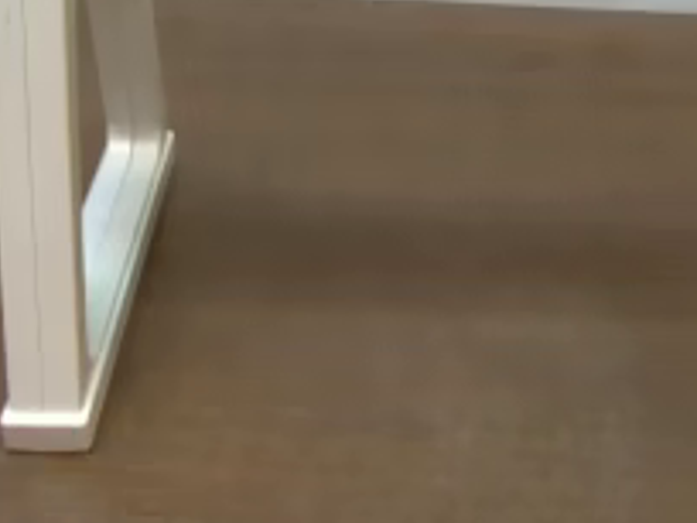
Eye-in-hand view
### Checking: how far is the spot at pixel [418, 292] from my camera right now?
41.5 centimeters

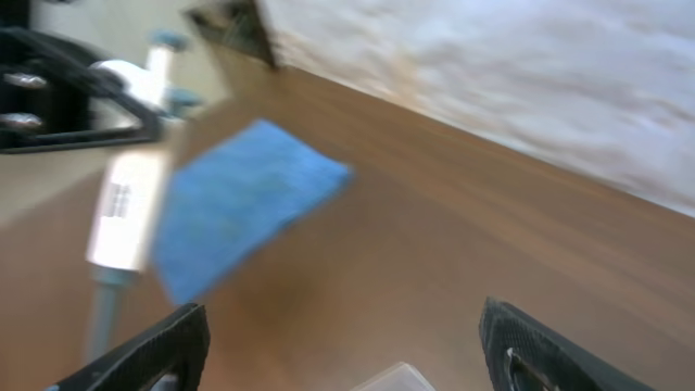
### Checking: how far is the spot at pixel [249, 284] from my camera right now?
46.2 centimeters

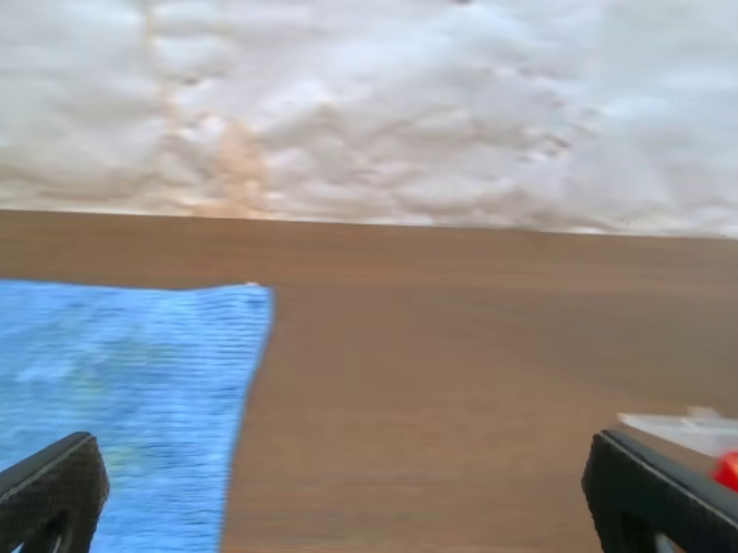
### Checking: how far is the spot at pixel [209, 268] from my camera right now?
50.2 centimeters

